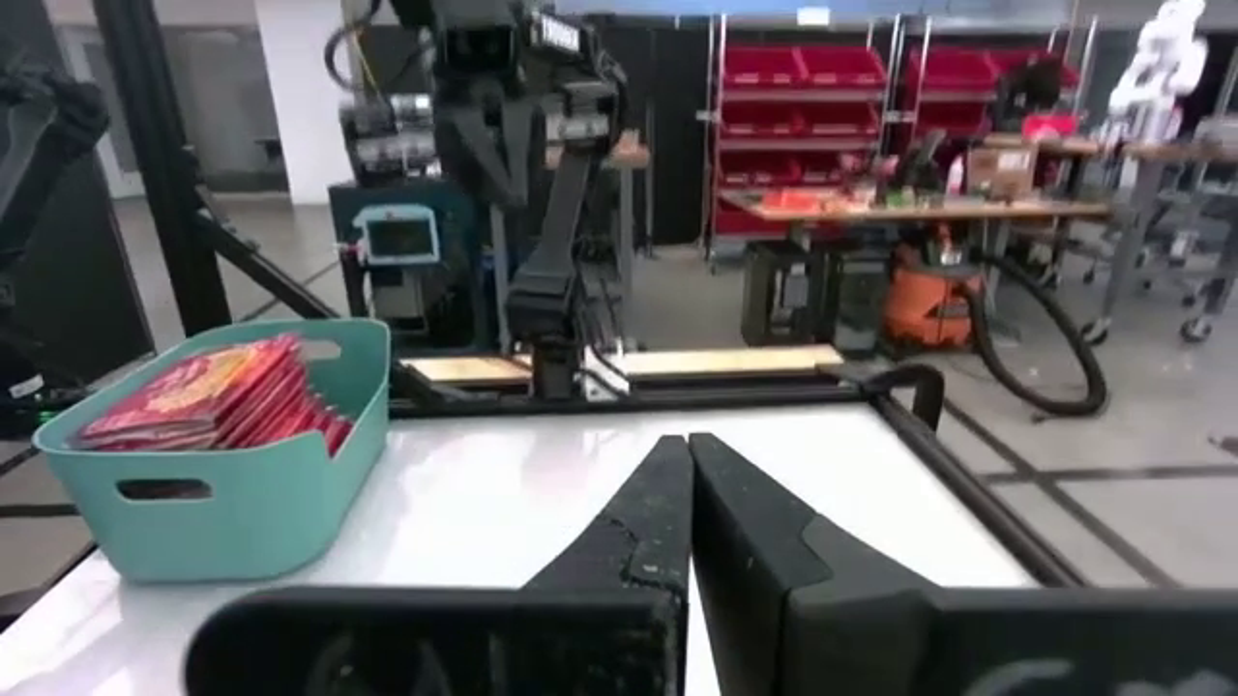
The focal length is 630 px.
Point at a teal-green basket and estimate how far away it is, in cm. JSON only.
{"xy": [215, 492], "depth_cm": 40.9}
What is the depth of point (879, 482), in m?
0.572
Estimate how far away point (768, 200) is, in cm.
308.2
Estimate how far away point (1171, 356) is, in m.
2.904
